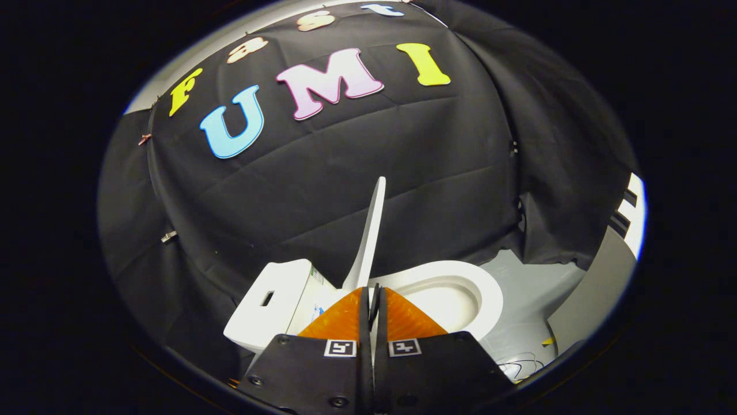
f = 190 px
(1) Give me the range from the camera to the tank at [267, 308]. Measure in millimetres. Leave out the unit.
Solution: 348
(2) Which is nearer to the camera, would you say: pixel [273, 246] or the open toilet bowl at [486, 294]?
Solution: open toilet bowl at [486, 294]
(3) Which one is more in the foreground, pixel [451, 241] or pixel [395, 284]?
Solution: pixel [395, 284]
